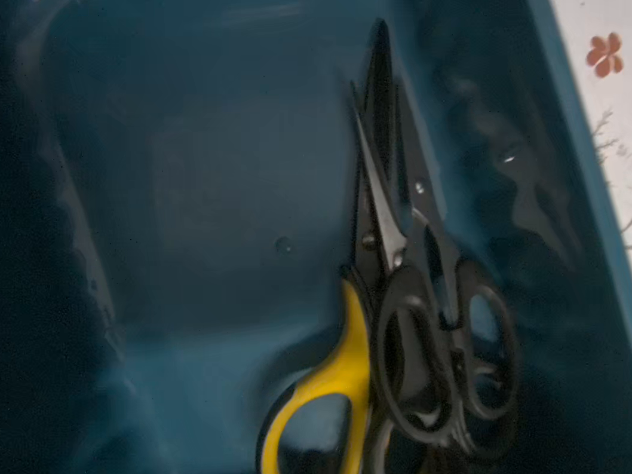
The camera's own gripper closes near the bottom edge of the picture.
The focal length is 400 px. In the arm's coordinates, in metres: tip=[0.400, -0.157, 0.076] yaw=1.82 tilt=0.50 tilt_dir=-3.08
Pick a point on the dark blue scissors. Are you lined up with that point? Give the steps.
Dark blue scissors: at (448, 393)
Spot straight below the gripper: (361, 402)
Offset right in the picture ~ 0.027 m
Offset up in the picture ~ 0.005 m
Picture right, in the arm's axes = (cos(yaw), sin(yaw)) = (cos(1.82), sin(1.82)) = (-0.247, 0.969)
Picture up, in the arm's axes = (-sin(yaw), cos(yaw)) = (-0.969, -0.247)
Move = offset right * picture right + offset up * picture up = 0.027 * (-0.247, 0.969) + 0.005 * (-0.969, -0.247) = (-0.012, 0.025) m
Target = tip + move = (0.400, -0.157) + (-0.012, 0.025) = (0.388, -0.132) m
Distance to move = sqrt((-0.012)**2 + 0.025**2) = 0.028 m
Lined up (within 0.02 m)? 0.028 >= 0.02, so no
